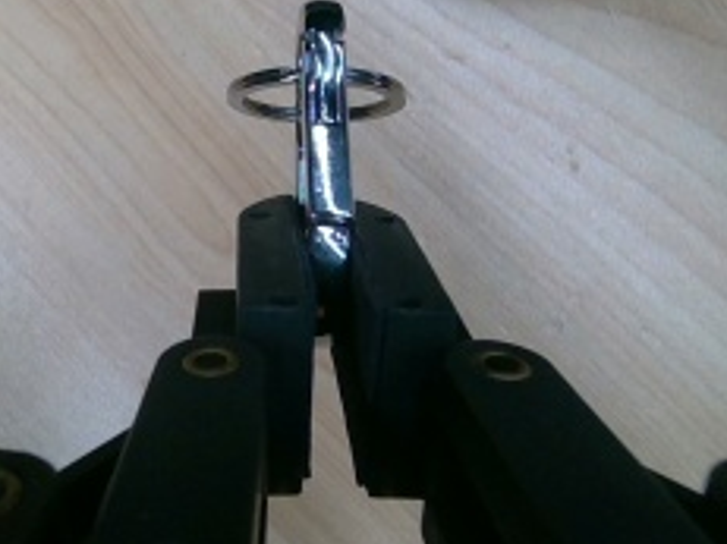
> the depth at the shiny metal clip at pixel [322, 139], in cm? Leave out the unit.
9.1
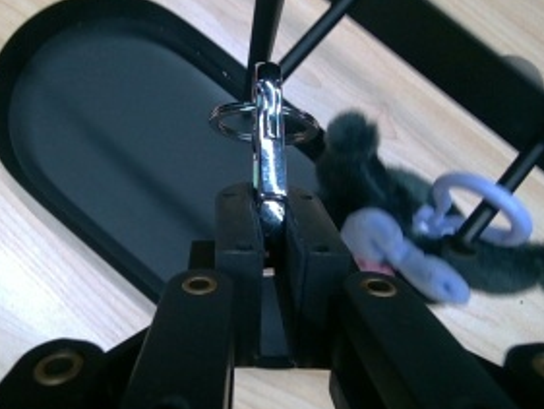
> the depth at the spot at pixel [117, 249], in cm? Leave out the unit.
28.1
